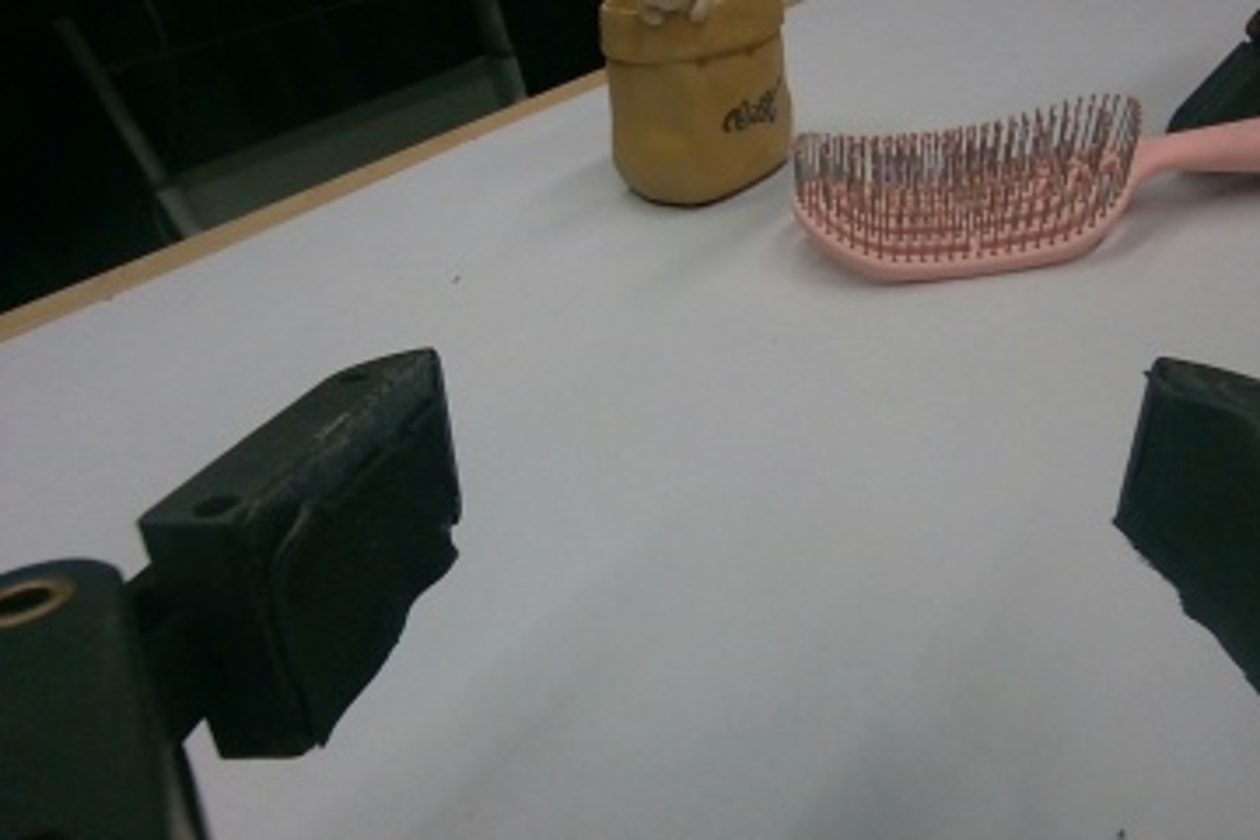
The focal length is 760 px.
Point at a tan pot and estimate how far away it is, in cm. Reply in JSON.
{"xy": [694, 96], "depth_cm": 30.4}
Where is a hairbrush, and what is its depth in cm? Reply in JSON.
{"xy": [971, 187], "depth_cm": 26.5}
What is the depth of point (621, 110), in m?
0.321
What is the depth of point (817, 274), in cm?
27.9
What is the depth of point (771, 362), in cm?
24.1
